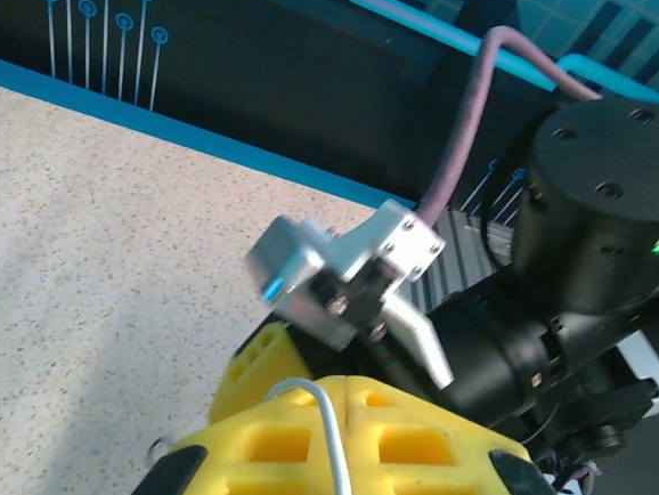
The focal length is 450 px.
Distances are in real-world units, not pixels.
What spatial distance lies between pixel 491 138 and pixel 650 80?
17.7 centimetres

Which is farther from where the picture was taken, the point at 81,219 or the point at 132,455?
the point at 81,219

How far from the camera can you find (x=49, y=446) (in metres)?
0.28

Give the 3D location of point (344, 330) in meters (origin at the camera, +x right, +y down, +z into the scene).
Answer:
(0.005, 0.029, 0.157)

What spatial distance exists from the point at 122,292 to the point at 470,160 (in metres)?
0.43

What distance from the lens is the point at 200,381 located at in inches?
13.50

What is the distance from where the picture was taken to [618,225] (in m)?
0.13

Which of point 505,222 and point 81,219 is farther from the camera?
point 505,222

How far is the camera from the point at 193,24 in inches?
18.15

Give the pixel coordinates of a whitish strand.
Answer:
[332,449]

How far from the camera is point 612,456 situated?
0.44 m

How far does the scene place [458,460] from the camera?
61 mm

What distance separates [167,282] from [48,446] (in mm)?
146

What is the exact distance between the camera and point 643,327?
0.663 feet

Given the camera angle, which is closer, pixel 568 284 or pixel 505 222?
pixel 568 284

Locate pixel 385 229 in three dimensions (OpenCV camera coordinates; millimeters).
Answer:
(17, -5, 135)

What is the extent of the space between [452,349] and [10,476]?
0.892 feet

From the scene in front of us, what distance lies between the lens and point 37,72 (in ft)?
1.67
